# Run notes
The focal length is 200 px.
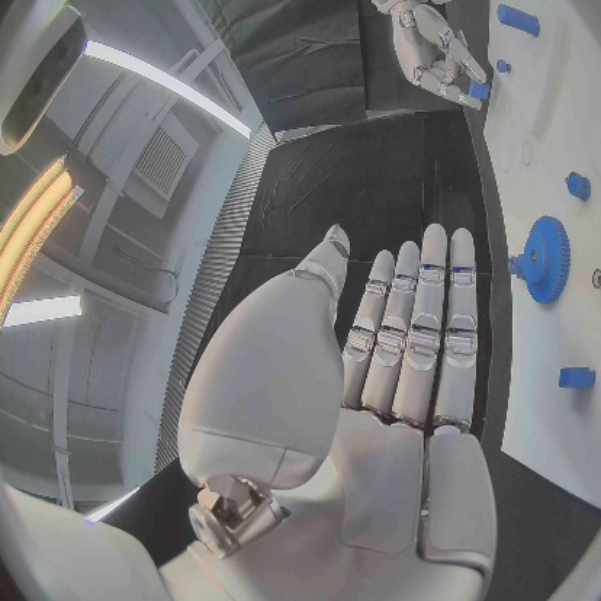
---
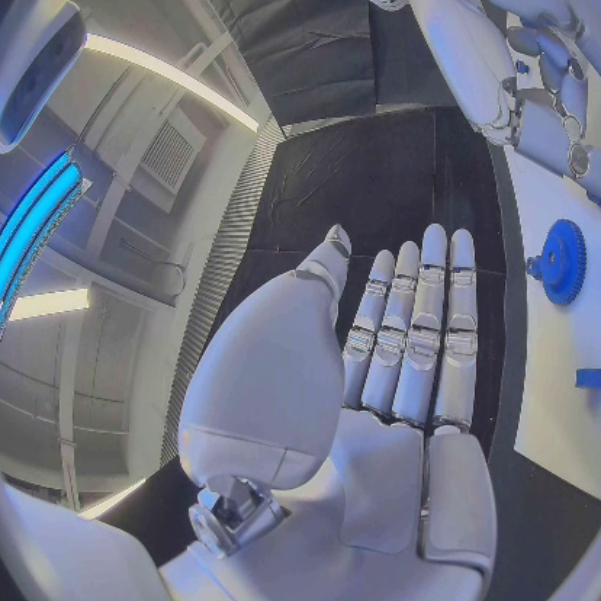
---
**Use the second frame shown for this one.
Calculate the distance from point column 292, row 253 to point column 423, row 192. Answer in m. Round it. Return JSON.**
{"result_m": 0.7}

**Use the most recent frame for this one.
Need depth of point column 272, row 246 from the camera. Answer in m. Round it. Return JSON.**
{"result_m": 1.1}

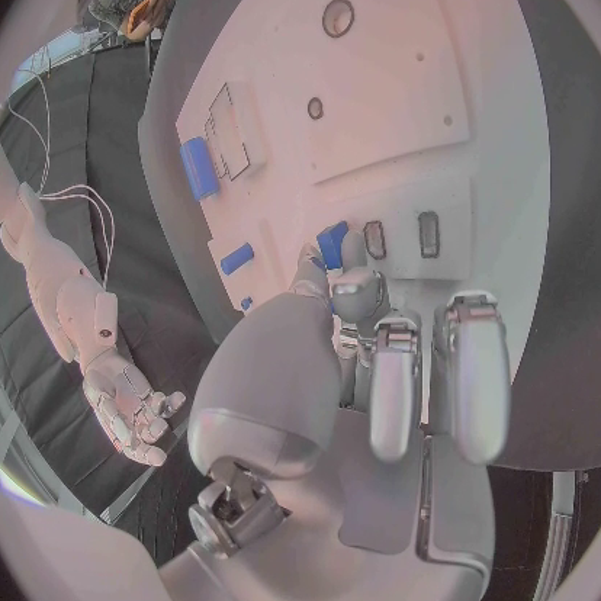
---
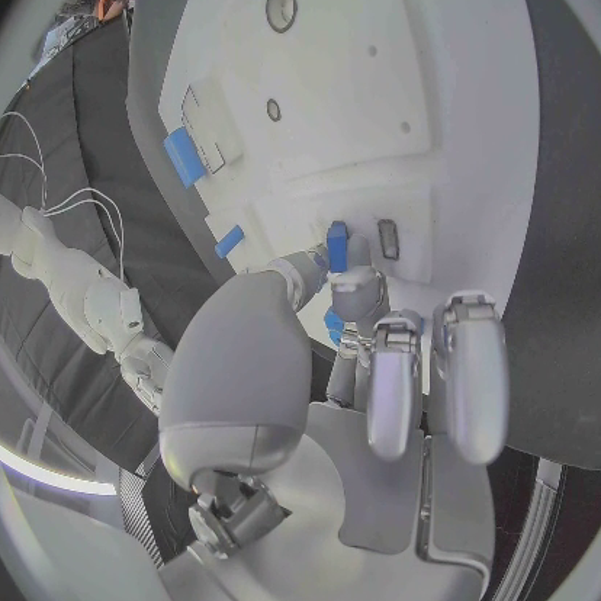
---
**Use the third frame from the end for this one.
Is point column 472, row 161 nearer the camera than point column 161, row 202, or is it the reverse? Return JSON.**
{"result": "point column 472, row 161"}

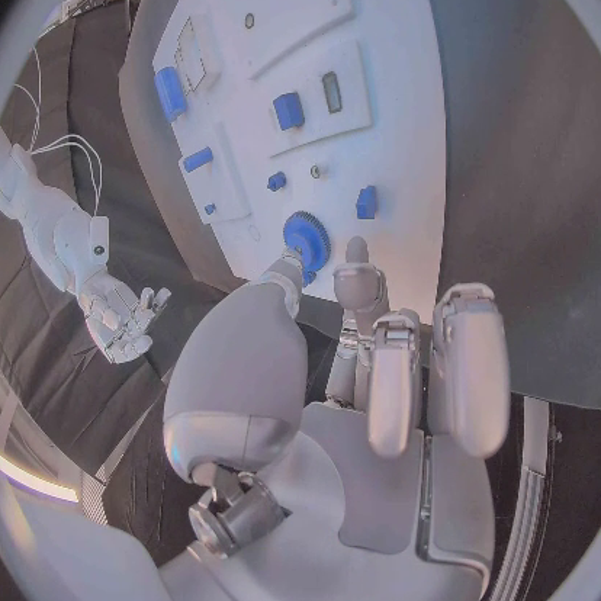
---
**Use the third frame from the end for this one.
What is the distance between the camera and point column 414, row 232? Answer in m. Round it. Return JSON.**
{"result_m": 0.1}

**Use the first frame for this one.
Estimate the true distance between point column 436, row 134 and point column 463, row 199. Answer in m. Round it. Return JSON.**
{"result_m": 0.3}

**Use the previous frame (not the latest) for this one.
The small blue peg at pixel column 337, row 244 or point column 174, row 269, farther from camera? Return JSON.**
{"result": "point column 174, row 269"}

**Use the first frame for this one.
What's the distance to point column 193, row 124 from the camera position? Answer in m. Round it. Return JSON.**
{"result_m": 1.8}

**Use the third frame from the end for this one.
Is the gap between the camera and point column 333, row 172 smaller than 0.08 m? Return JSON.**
{"result": false}

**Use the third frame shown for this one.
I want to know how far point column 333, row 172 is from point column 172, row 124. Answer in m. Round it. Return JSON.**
{"result_m": 0.3}

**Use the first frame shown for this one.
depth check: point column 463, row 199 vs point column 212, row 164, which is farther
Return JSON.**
{"result": "point column 212, row 164"}

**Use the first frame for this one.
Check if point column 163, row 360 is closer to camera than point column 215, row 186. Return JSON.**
{"result": true}

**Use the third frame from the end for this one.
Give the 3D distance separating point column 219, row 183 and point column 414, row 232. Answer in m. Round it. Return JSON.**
{"result_m": 0.2}

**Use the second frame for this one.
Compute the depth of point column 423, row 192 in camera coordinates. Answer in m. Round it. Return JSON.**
{"result_m": 0.6}

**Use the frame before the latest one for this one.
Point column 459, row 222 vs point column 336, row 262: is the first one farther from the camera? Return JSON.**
{"result": false}

